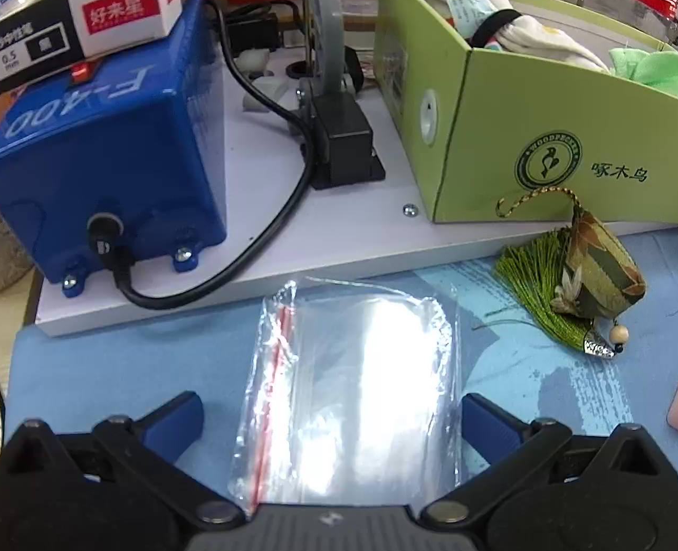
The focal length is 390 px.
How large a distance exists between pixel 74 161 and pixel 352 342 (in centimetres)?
13.2

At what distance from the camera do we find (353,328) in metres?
0.163

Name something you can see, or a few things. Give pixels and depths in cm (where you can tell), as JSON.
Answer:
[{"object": "clear zip bag", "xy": [349, 394]}, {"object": "tassel", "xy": [592, 278], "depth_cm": 15.2}]

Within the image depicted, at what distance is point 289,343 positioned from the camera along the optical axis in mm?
160

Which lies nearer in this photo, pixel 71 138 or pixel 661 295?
pixel 71 138

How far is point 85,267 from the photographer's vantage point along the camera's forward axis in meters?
0.158

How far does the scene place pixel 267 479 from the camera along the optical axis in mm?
128

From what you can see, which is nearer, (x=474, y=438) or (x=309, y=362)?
(x=474, y=438)

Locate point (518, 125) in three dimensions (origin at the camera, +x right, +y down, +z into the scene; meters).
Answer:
(0.071, -0.060, 0.137)

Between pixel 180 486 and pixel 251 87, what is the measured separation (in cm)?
21.9

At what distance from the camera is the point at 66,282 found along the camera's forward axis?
154 mm

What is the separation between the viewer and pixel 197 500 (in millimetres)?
59

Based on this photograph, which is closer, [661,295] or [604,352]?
[604,352]

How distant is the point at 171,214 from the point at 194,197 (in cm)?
1.3

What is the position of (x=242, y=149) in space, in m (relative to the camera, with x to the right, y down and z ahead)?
(-0.055, -0.073, 0.214)

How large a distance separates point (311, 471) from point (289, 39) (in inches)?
13.00

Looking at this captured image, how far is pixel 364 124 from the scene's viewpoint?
18.1 cm

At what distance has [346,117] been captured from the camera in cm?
18.4
